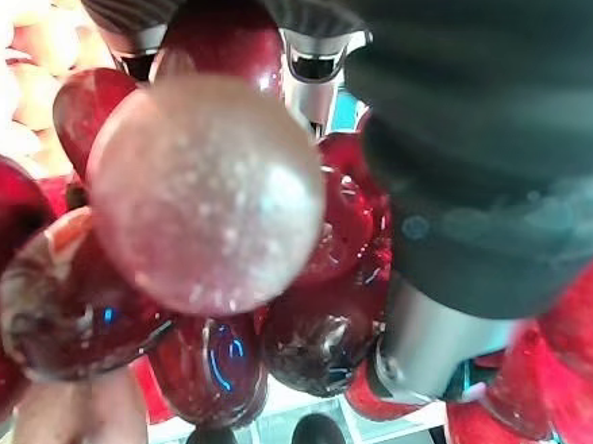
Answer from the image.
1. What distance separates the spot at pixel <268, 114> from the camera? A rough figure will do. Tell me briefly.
Roughly 0.07 m from the viewpoint.
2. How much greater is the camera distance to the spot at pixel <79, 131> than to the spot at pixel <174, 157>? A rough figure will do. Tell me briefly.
About 0.02 m further away.
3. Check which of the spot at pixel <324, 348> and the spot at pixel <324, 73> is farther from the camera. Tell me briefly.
the spot at pixel <324, 73>
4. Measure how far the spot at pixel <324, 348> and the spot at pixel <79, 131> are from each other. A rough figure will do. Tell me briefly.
About 0.06 m.
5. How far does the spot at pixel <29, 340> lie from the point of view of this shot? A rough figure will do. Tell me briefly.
Estimated at 0.06 m.
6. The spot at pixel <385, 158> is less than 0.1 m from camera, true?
Yes.
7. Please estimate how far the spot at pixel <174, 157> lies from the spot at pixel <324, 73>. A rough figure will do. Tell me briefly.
Around 0.07 m, point to point.
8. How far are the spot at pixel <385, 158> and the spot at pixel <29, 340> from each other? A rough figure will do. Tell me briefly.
0.06 m or so.
